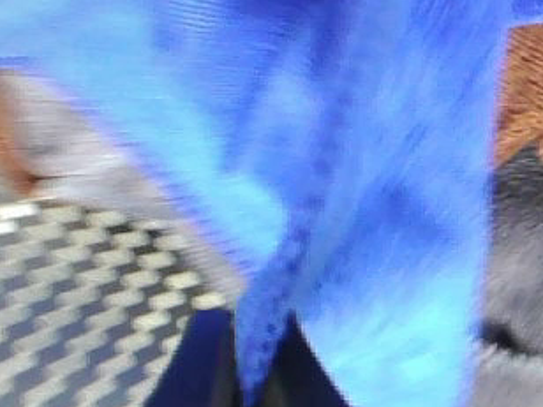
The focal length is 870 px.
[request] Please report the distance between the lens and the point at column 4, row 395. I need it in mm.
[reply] About 218 millimeters.
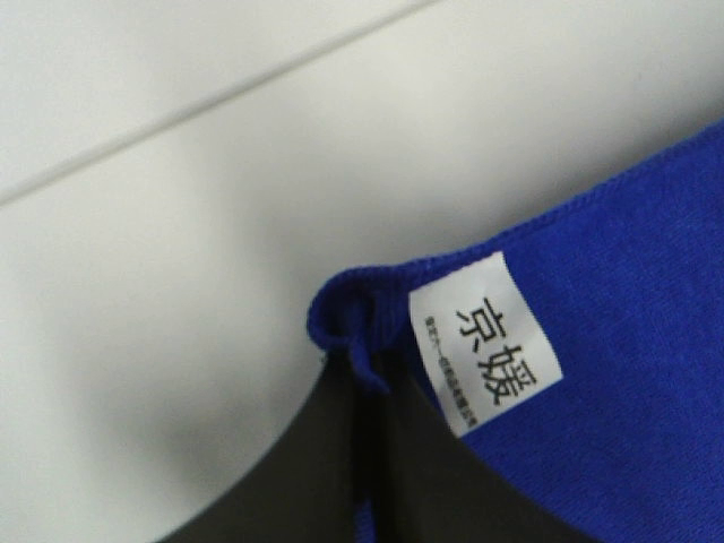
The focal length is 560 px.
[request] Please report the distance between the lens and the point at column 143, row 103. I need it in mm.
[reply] About 198 millimeters.
